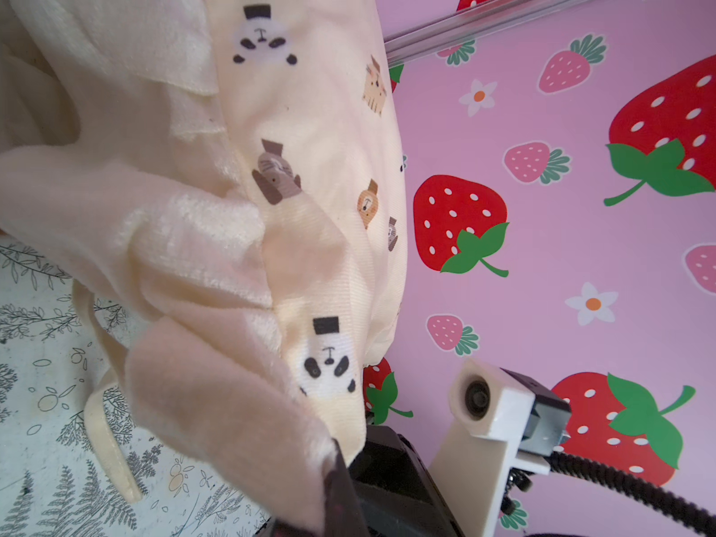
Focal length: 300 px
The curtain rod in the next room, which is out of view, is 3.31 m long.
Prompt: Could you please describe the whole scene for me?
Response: A cream-coloured fabric item with small cartoon animal faces fills much of the left and centre, with a soft, fuzzy side folded toward the camera. Behind it is a pink surface printed with strawberries and white flowers, and at the lower left is a white surface with dark plant drawings. A black and white device with a dark ribbed cable is at the lower right.

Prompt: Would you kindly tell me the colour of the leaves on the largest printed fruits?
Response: The leaves on the largest printed fruits are green.

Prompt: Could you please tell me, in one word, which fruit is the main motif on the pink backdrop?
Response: Strawberry

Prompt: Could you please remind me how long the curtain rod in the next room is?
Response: It is 3.31 m long.

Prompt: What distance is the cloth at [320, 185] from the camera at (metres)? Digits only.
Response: 0.149

